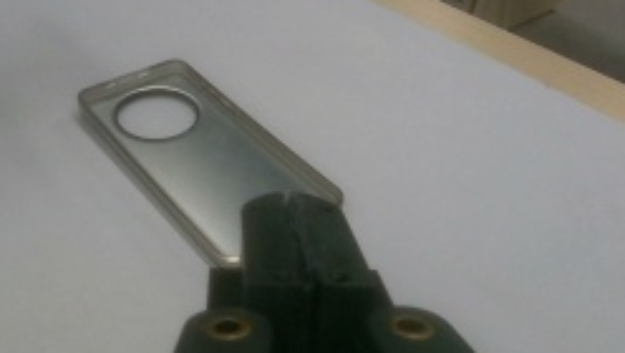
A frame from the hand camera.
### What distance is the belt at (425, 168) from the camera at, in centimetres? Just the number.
can't see any belt

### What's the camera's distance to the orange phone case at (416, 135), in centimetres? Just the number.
not in view

### What distance separates pixel (361, 109) from the camera, in centimetres? Just the number.
37.1

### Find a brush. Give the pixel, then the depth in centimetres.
not in view

